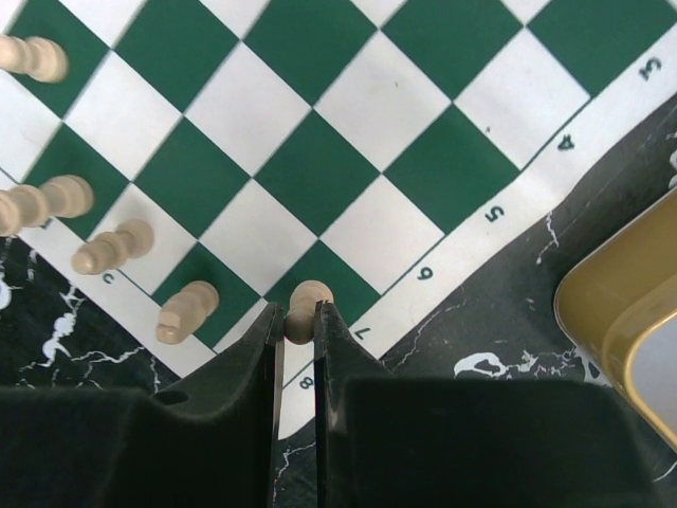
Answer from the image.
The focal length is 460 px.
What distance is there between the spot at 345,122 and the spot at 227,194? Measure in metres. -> 0.056 meters.
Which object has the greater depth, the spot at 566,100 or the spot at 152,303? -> The spot at 152,303.
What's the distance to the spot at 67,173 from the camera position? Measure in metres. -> 0.192 meters.
